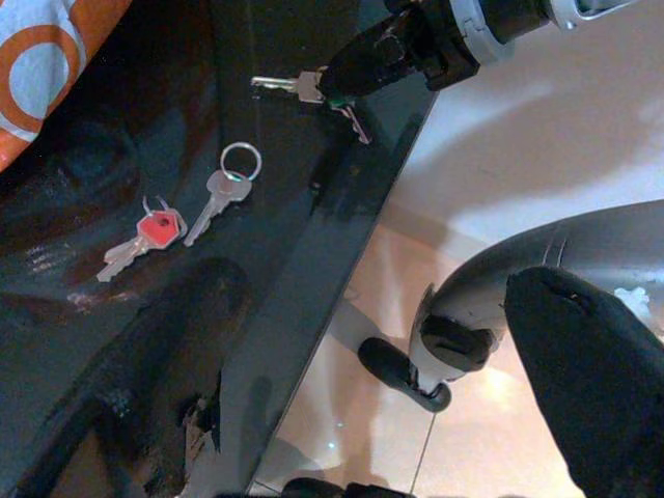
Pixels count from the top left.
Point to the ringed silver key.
(x=223, y=190)

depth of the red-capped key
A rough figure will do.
It's about 9 inches away.

